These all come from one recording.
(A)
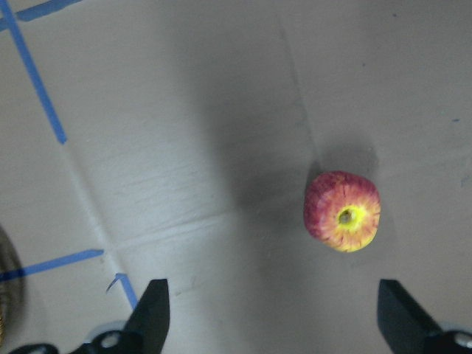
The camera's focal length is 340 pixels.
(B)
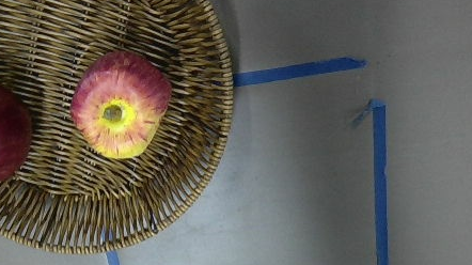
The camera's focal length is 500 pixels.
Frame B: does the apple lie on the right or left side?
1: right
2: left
2
